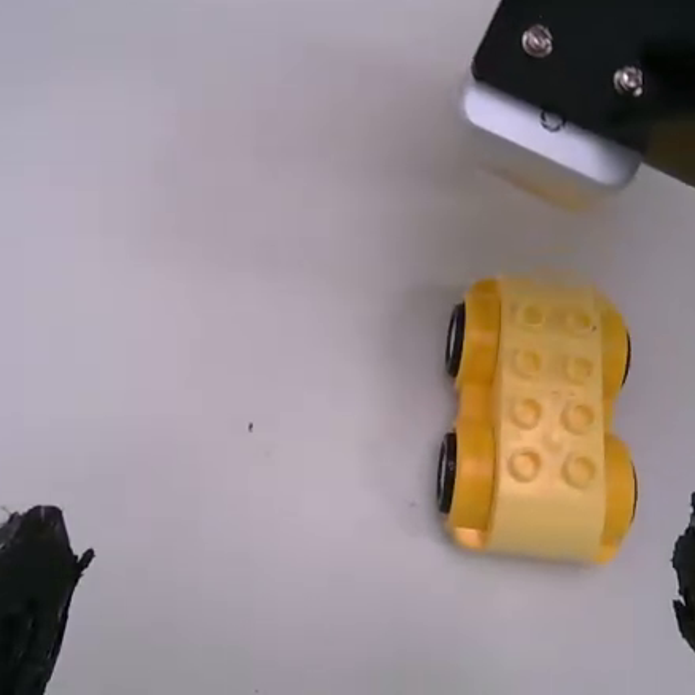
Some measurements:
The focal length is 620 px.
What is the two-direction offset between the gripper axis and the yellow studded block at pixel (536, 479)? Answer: 2.0 inches right / 2.0 inches down
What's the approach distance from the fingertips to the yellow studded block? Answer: 3.0 inches
